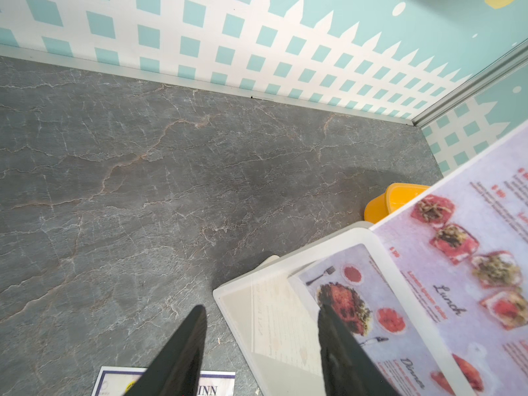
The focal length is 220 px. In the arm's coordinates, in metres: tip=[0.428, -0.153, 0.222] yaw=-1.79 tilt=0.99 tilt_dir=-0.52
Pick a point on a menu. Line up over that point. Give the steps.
Menu: at (478, 242)
Going straight down, the gripper lands at: (188, 311)
Error right in the image ≈ 0.107 m
Error up in the image ≈ 0.032 m
Image right, in the arm's axes = (cos(yaw), sin(yaw)) = (cos(-1.79), sin(-1.79)) = (-0.217, -0.976)
Image up, in the arm's axes = (-sin(yaw), cos(yaw)) = (0.976, -0.217)
Move = error right × image right + error up × image up = 0.107 × (-0.217, -0.976) + 0.032 × (0.976, -0.217) = (0.008, -0.111) m
New position = tip + move = (0.428, -0.153) + (0.008, -0.111) = (0.436, -0.264) m
Distance to move = √(0.008² + (-0.111)²) = 0.111 m
Lined up to begin with (within 0.02 m)? 0.111 ≥ 0.02, so no
